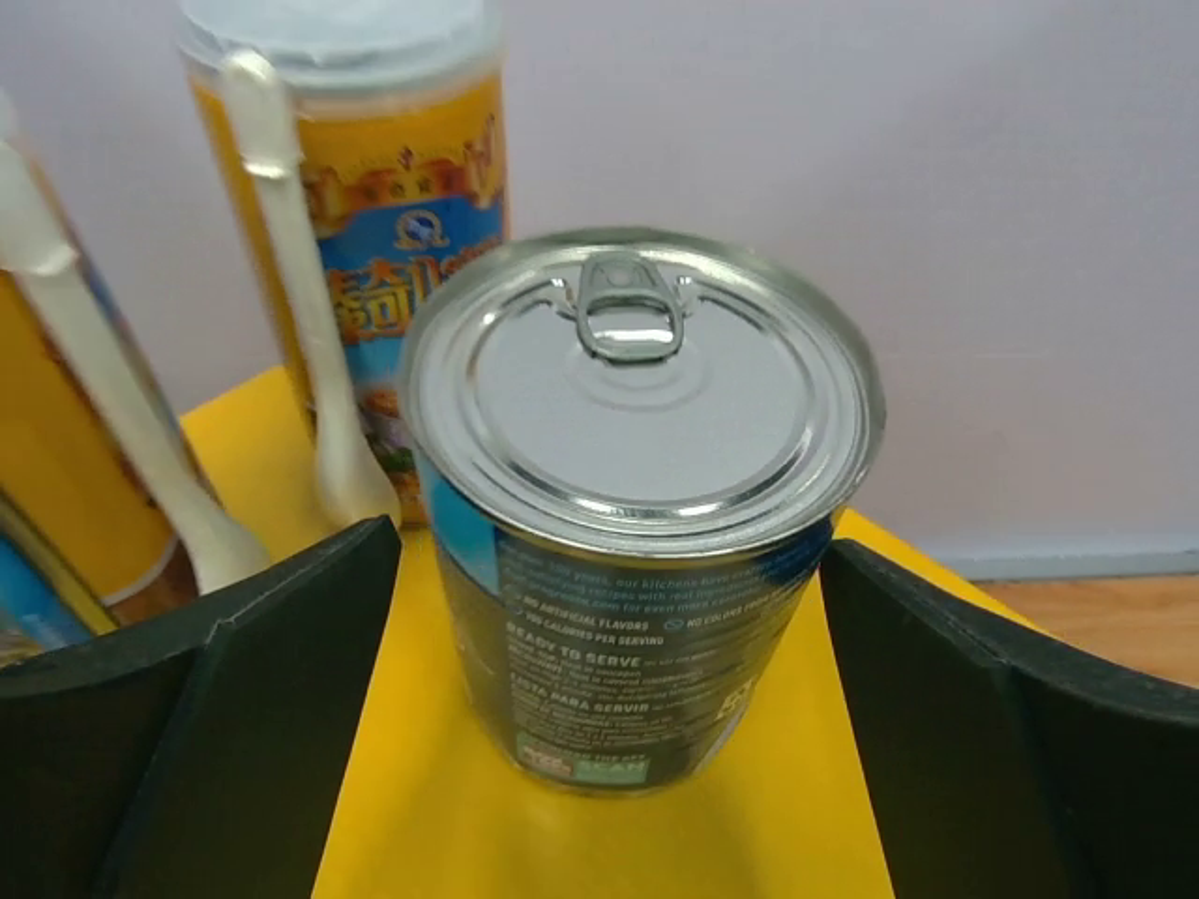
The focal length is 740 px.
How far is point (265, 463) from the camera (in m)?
0.246
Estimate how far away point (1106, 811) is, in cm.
6.3
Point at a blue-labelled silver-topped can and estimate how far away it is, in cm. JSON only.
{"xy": [637, 506], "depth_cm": 11.2}
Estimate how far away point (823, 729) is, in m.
0.201
